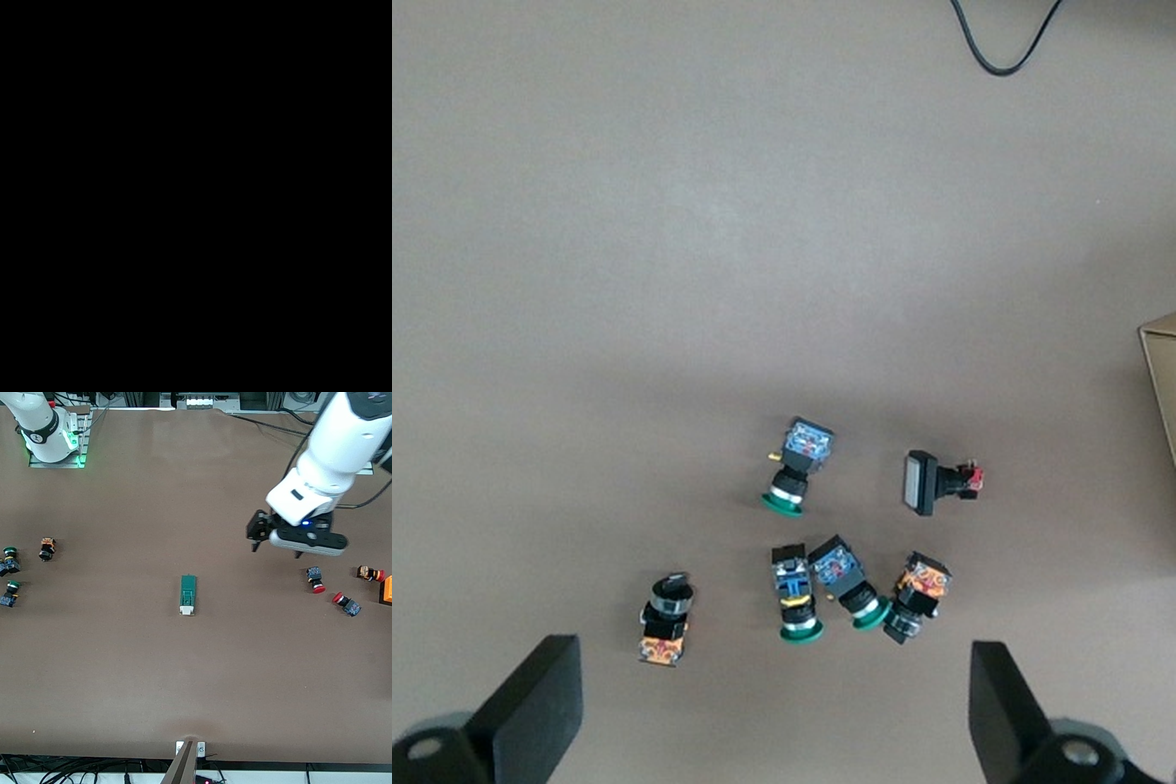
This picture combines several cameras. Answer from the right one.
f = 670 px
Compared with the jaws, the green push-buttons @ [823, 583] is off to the right.
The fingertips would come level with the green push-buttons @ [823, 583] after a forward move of 15.3 in.
